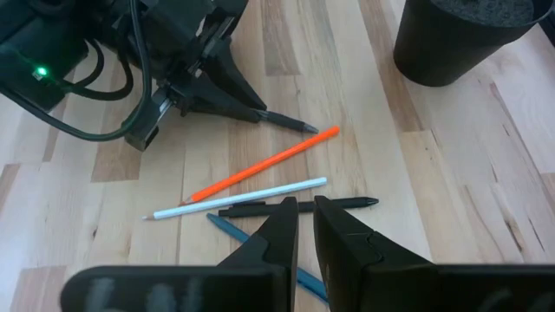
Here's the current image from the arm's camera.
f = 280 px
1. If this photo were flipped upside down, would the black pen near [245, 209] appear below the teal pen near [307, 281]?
yes
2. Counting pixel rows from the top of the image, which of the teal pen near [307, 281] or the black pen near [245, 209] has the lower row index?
the black pen
